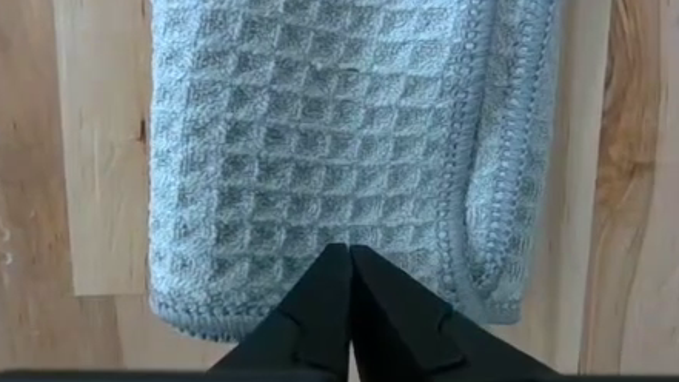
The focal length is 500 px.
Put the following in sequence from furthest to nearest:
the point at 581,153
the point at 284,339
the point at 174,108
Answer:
the point at 581,153 > the point at 174,108 > the point at 284,339

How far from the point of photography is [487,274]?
0.389 feet

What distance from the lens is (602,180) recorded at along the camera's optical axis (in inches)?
5.21

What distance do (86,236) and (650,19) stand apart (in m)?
0.149

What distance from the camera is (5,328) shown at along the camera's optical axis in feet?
0.388

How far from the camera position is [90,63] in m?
0.112

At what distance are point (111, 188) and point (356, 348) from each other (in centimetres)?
7.0

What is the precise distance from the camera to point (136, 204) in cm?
11.8

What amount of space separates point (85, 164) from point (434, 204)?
0.083 metres

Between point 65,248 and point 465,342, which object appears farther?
point 65,248

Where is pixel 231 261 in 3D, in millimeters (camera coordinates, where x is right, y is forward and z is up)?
(-23, 104, -15)

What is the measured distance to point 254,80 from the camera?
104 mm

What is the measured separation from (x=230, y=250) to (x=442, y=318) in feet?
0.161

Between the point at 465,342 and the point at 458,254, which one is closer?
the point at 465,342

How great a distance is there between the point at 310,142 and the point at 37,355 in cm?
8.8

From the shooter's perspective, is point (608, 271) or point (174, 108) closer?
point (174, 108)

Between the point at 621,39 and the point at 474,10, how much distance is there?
0.042m

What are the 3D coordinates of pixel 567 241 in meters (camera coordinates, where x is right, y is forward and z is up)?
(0.059, 0.134, -0.013)

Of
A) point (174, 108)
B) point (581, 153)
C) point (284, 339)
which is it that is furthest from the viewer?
point (581, 153)

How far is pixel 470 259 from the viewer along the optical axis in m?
0.119

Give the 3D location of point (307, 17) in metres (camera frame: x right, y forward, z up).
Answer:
(-0.007, 0.107, 0.037)

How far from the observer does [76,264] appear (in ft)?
0.389

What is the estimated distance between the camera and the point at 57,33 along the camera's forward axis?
11.0 cm
